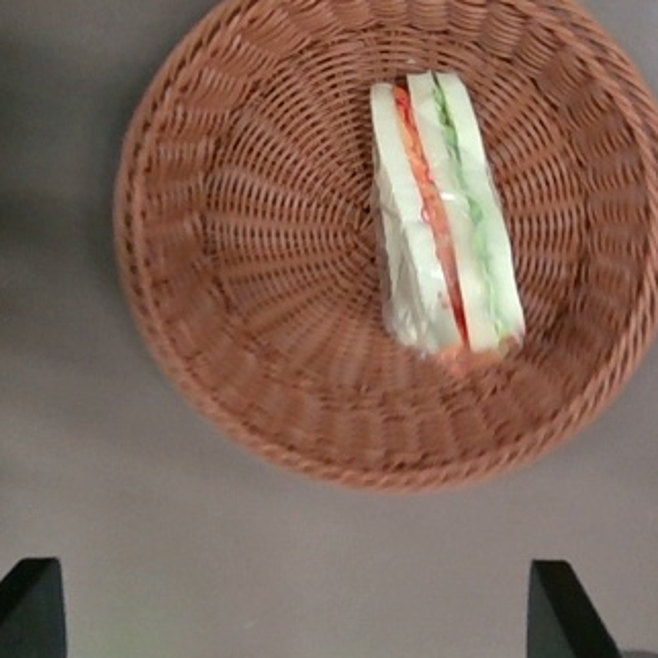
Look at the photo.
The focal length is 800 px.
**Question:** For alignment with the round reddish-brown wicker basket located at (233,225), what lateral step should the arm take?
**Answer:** Around 5.9 cm to the left.

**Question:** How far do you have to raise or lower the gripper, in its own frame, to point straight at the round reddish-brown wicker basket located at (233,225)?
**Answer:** Go 5.5 cm up.

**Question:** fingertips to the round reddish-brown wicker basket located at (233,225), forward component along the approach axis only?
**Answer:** 30.8 cm along the approach axis.

